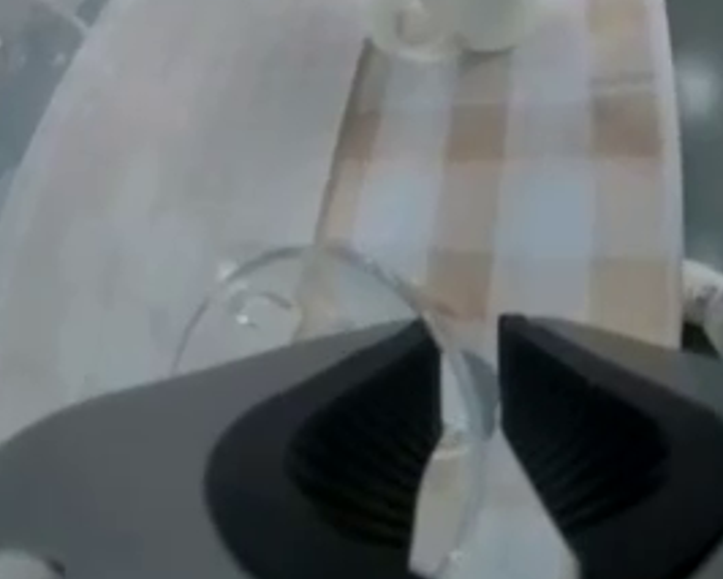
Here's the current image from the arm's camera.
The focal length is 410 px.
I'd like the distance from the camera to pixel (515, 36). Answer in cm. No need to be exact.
16
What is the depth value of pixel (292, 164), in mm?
219
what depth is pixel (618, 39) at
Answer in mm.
132
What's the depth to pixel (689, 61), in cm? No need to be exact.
61
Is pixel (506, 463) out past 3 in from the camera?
yep
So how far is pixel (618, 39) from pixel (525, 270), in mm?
113
